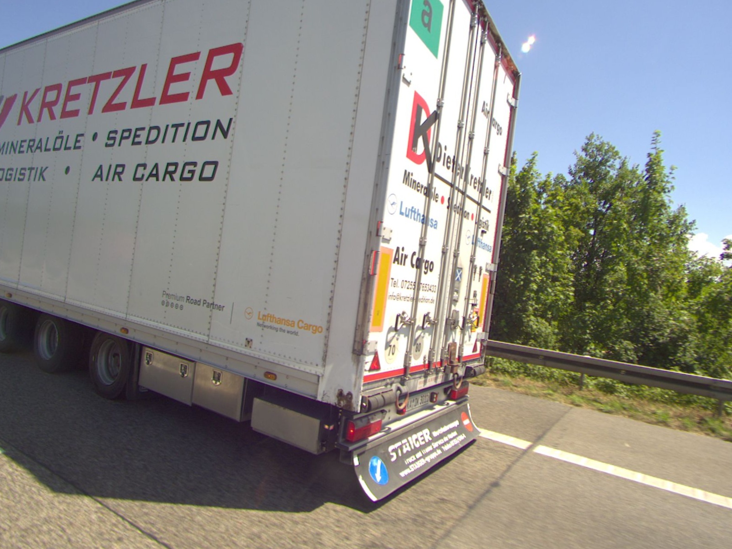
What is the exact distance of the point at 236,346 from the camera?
3541 mm

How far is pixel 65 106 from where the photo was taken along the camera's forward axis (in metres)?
5.29

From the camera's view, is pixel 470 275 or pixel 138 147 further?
pixel 138 147

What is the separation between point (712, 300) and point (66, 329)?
46.0ft

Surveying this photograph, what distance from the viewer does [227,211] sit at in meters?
3.71

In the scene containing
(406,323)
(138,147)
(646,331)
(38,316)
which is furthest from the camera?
(646,331)

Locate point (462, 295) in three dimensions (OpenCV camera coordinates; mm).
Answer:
(560, 119, 2628)

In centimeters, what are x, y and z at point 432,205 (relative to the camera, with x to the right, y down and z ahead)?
(41, -41, 276)

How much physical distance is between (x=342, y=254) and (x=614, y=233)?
480 inches

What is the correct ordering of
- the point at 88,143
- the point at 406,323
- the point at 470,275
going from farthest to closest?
the point at 88,143
the point at 406,323
the point at 470,275

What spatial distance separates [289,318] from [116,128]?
115 inches

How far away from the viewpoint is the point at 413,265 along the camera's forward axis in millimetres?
2805

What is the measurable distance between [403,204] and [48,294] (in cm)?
450

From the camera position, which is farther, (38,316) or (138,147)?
(38,316)

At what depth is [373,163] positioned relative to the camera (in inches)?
119

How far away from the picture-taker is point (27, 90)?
5.87 metres

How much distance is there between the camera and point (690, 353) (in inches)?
385

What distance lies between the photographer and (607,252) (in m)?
15.9

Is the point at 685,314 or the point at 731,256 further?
the point at 731,256

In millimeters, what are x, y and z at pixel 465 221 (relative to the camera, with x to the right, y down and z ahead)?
(581, -295, 2639)

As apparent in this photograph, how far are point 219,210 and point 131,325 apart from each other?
149cm

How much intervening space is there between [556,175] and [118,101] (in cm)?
426

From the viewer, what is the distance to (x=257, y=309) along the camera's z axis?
346 centimetres
